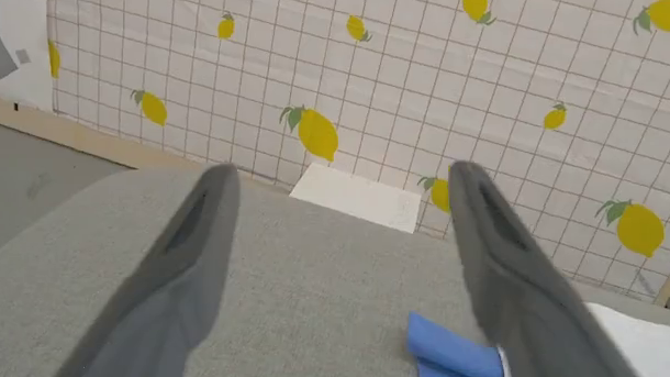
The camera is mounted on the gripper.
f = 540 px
**I want to know how far point (100,119) is from the camera. Roughly is fine.**
I'd estimate 1114mm.

**I want to know how far point (46,169) is from the camera. Roughly is fine.**
I'd estimate 1101mm.

**I want to know how far point (271,306) is from the camera. Roughly is fine.**
I'd estimate 372mm.

**I want to know how far point (46,285) is from the camera. Roughly is fine.**
I'd estimate 362mm.

**I want to know how far point (154,135) is from the camera. Roughly is fine.**
I'd estimate 1100mm.

**I want to know how far point (343,97) is from the camera. Roughly is fine.**
I'd estimate 963mm.

**Point (558,203) — depth? Roughly is fine.**
Depth: 964mm.

